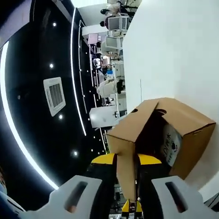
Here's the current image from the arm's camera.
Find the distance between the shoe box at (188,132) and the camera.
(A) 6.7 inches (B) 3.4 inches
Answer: (B) 3.4 inches
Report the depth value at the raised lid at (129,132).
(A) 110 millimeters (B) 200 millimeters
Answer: (A) 110 millimeters
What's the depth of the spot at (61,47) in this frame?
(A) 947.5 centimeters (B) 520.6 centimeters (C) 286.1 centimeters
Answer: (C) 286.1 centimeters
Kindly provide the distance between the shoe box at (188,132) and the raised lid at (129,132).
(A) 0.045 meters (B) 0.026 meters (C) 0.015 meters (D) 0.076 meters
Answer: (D) 0.076 meters
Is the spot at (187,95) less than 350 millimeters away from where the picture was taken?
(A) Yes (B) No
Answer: (A) Yes
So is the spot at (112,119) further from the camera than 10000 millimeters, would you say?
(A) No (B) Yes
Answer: (A) No
